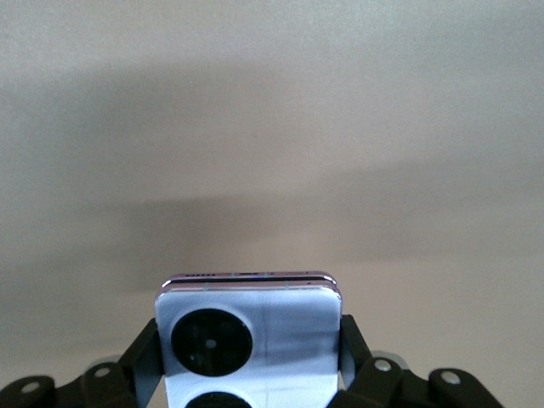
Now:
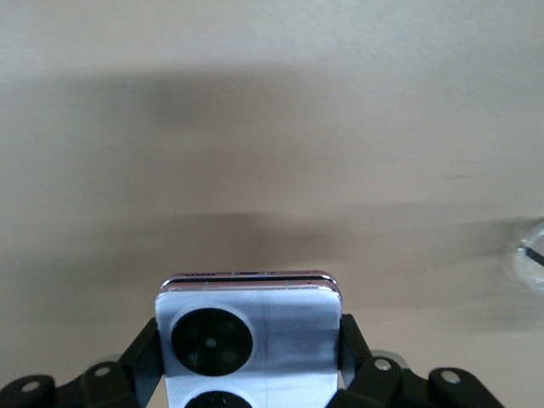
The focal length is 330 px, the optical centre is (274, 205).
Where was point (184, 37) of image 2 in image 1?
out of view
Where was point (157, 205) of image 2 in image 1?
[450, 139]
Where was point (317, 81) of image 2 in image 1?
out of view
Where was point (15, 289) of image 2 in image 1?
[304, 227]
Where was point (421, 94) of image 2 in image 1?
out of view
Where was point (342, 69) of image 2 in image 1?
out of view
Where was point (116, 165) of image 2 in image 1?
[427, 105]
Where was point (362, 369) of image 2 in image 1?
on the gripper
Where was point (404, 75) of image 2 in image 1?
out of view
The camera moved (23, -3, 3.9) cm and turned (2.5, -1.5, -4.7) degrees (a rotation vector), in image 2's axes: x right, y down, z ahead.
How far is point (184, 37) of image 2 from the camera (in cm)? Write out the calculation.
Match in image 1: out of view, so can't triangulate
Depth by eye ≈ 18.2 cm
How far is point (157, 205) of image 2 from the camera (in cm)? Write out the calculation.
Match in image 1: (450, 139)
Lens distortion: small
Without the rotation = (450, 139) rotated by (-2.5, 1.5, 4.7) degrees = (464, 168)
Disparity in x = 464 − 157 = 307 px
Pixels from centre = 464 − 274 = 190 px
Depth = (focal length × move right − pixels from centre × move ahead) ÷ disparity = (330 × 23 − 190 × 3.9) ÷ 307 = (7590 − 741) ÷ 307 = 6849 ÷ 307 = 22.3 cm
